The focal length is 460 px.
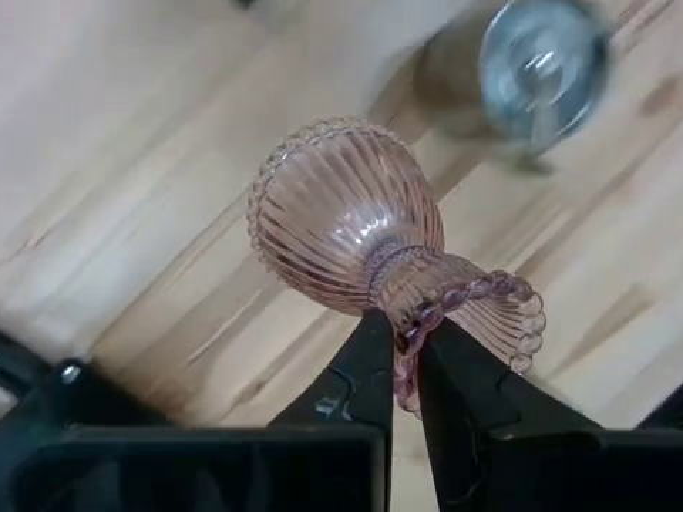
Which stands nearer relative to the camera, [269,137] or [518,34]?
[518,34]

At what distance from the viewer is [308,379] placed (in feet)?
1.145

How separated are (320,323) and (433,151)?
0.489 feet

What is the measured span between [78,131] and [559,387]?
42.1 centimetres

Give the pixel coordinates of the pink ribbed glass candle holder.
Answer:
(352, 215)

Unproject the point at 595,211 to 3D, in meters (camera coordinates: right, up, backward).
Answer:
(0.209, 0.037, -0.370)

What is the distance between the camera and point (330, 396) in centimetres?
6.7

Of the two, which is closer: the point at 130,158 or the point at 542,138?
the point at 542,138

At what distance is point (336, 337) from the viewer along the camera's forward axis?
13.63 inches

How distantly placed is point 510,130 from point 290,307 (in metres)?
0.187

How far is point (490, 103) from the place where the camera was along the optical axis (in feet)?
0.779

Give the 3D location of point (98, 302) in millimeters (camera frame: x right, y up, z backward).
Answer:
(-157, -30, -304)

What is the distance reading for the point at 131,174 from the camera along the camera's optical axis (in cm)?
29.1

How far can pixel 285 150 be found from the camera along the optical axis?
171 millimetres

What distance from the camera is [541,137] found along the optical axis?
249mm

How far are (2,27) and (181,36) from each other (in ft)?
0.303

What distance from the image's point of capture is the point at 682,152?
1.231ft

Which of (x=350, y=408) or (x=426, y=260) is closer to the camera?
(x=350, y=408)
